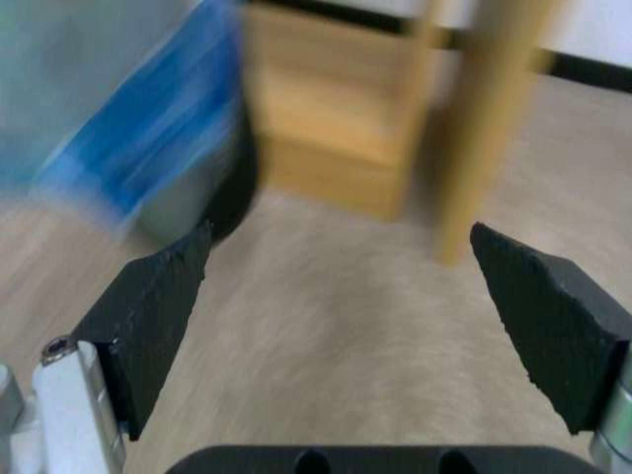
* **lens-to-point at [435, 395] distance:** 40.8 centimeters
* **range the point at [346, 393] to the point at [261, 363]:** 11.4 centimeters
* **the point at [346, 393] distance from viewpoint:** 40.6 centimeters
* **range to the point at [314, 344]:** 43.9 centimeters
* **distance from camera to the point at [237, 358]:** 42.5 centimeters
